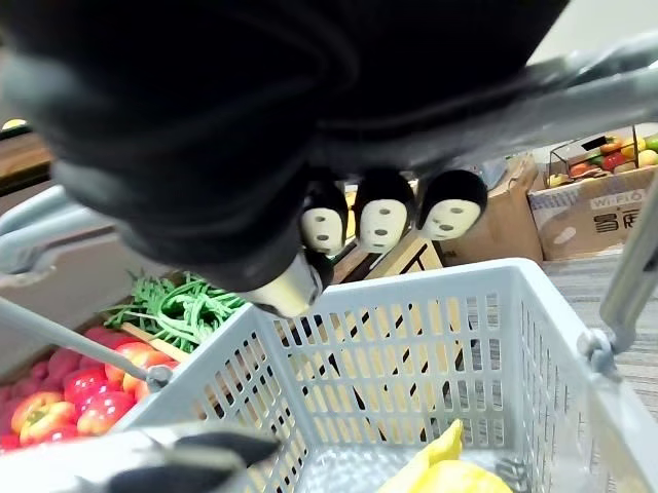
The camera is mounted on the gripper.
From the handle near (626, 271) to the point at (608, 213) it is 149.0 centimetres.
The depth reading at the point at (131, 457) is 9.6 centimetres.
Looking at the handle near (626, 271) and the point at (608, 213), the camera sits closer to the handle near (626, 271).
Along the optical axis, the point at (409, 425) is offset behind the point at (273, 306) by 22.1 centimetres.
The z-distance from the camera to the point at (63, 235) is 8.0 centimetres.
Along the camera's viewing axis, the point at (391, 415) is 31.7 centimetres out.
